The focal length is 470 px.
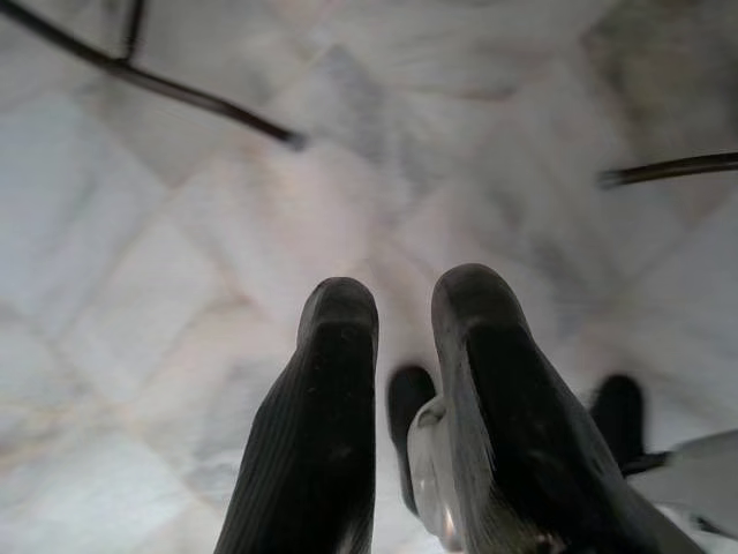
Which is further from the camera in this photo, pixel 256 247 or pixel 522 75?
pixel 522 75

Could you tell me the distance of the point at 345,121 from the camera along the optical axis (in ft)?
2.35

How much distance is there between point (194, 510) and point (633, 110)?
0.98 meters

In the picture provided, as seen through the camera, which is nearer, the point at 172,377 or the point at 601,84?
the point at 172,377

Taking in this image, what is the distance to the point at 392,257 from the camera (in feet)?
2.19

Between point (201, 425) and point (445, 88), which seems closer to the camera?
point (201, 425)

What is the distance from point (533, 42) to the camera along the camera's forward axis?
83.6 cm

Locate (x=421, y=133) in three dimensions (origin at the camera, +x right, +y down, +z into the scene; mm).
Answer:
(78, -224, 729)

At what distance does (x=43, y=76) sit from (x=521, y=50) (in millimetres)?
857

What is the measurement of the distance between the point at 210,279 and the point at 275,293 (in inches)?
3.91

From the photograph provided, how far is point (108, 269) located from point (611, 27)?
968 mm

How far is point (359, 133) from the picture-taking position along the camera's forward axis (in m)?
0.71

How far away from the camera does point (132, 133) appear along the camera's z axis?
2.572 feet

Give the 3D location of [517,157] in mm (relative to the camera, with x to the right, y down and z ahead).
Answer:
(238, -195, 762)

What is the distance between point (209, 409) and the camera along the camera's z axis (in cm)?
66.6

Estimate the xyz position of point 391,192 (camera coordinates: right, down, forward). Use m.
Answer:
(0.029, -0.124, 0.685)

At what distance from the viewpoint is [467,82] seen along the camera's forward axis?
789mm

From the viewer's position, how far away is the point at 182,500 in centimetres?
65.6

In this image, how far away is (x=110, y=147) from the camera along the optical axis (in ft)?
2.58

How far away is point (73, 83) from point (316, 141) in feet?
1.59

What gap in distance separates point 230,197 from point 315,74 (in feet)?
0.80
